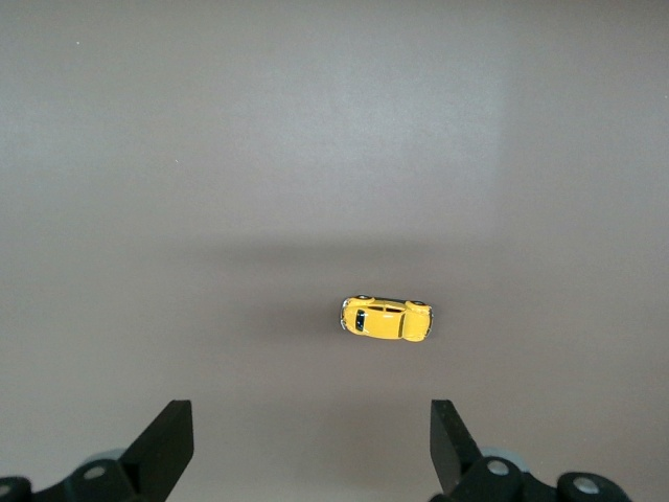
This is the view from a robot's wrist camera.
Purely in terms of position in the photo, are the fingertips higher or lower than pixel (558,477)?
higher
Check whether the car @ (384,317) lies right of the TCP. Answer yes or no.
yes
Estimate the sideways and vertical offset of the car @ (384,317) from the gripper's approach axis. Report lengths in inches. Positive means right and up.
2.5, -1.5
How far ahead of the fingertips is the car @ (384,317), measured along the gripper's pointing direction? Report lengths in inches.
12.1
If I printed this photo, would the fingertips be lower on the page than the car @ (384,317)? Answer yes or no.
yes
